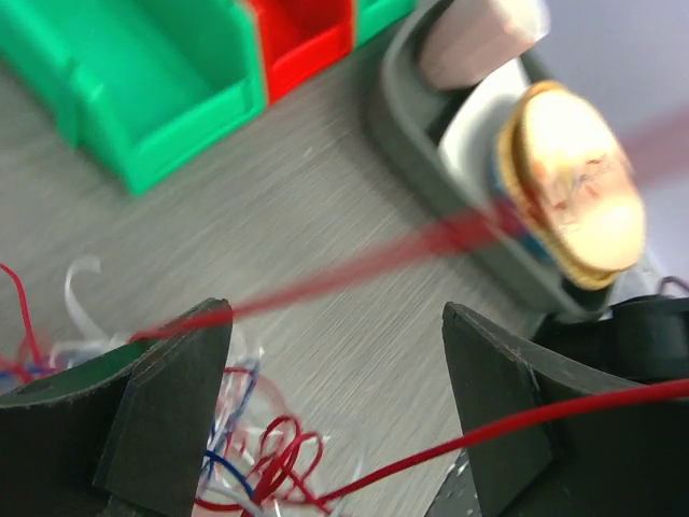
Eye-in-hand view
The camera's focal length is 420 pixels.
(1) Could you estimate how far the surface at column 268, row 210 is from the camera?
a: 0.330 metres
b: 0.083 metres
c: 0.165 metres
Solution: a: 0.330 metres
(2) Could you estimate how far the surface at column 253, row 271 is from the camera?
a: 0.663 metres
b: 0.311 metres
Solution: b: 0.311 metres
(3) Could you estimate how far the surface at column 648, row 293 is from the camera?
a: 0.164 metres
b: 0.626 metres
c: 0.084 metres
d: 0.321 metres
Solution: b: 0.626 metres
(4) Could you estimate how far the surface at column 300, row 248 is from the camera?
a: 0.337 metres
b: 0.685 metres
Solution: a: 0.337 metres
